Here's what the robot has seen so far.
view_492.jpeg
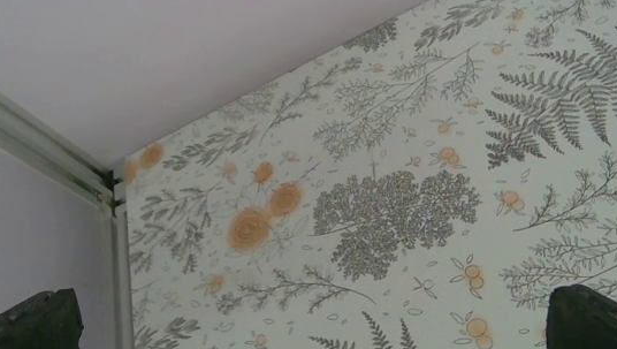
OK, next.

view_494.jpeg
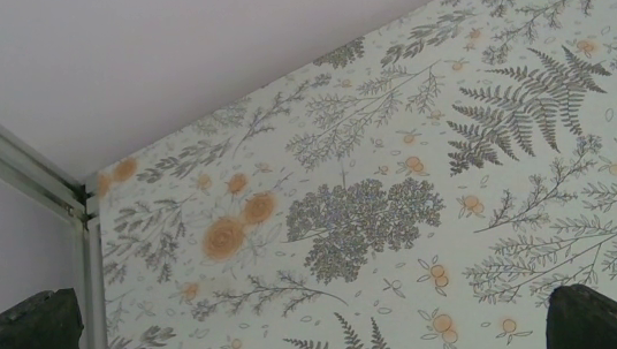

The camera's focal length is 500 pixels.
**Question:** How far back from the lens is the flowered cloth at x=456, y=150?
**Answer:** 414 mm

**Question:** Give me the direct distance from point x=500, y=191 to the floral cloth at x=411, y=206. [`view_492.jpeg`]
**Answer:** 65 mm

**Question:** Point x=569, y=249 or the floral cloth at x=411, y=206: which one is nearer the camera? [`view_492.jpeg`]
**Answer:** point x=569, y=249

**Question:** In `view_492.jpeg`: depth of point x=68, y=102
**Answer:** 476 mm

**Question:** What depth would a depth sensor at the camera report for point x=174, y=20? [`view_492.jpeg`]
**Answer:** 439 mm

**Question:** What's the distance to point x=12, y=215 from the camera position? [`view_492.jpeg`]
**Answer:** 435 mm

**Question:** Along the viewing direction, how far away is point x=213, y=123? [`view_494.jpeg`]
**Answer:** 522 mm

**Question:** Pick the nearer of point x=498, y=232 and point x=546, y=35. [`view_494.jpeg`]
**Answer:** point x=498, y=232

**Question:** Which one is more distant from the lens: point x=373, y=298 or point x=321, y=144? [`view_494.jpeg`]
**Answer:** point x=321, y=144

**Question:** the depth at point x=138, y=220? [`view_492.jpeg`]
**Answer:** 485 mm

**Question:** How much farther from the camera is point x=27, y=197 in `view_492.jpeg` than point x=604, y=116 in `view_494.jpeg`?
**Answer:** 72 mm

